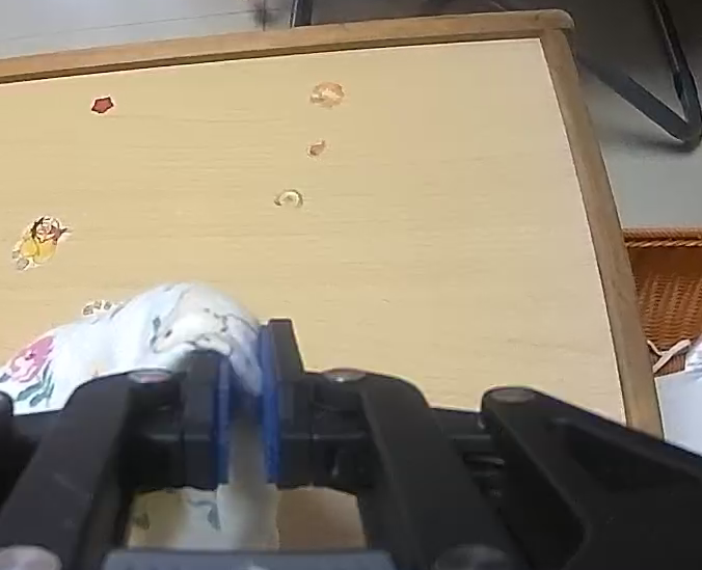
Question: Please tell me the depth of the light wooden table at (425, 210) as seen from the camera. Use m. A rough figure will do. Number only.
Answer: 0.38

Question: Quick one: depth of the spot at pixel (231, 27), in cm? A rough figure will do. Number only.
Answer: 113

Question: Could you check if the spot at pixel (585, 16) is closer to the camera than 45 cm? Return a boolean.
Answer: false

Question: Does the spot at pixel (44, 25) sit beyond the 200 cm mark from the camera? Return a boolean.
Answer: false

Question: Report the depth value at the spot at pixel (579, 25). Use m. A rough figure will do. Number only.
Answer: 1.07

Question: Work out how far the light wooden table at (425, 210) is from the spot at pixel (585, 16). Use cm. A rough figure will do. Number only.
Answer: 85

